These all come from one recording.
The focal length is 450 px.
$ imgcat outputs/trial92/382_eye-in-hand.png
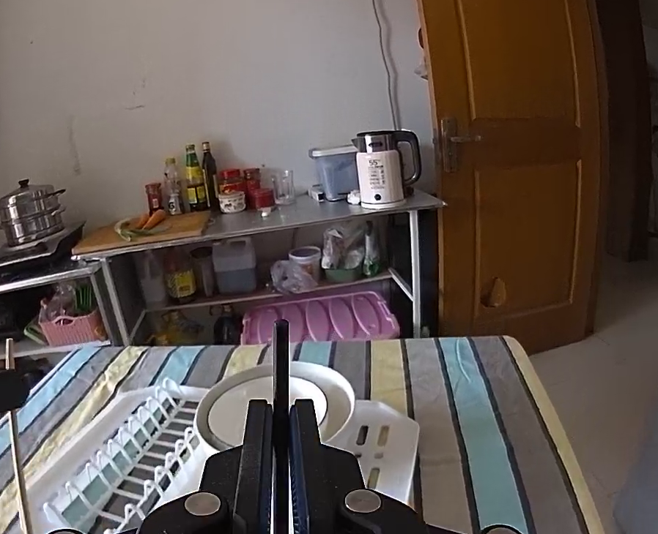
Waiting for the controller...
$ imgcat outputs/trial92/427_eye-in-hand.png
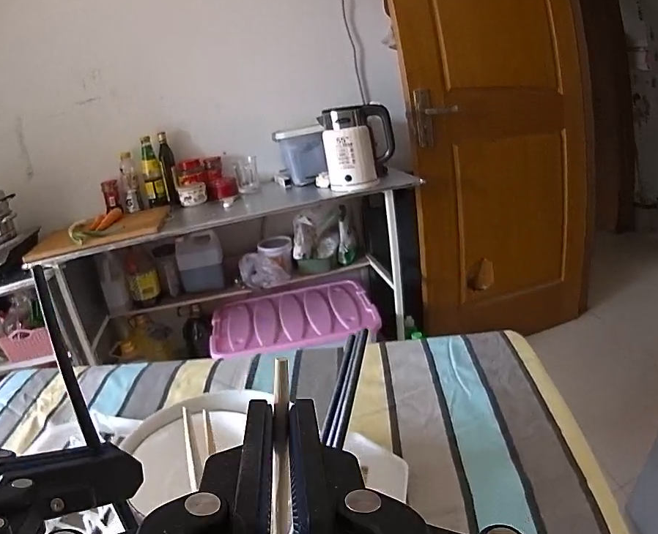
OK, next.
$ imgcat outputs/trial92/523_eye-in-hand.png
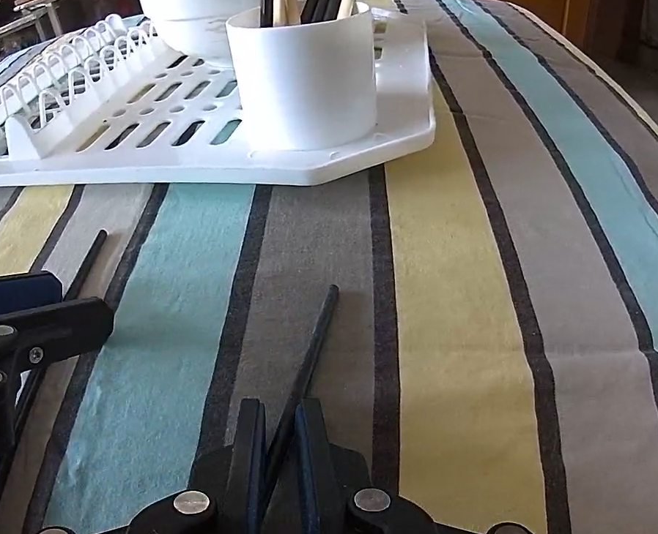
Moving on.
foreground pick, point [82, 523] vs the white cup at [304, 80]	Point [82, 523].
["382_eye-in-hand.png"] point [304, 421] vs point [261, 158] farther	Point [261, 158].
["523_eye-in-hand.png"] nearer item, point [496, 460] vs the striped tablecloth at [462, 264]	Point [496, 460].
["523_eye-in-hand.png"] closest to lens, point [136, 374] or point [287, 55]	Point [136, 374].
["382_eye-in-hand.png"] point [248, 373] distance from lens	0.47 meters.
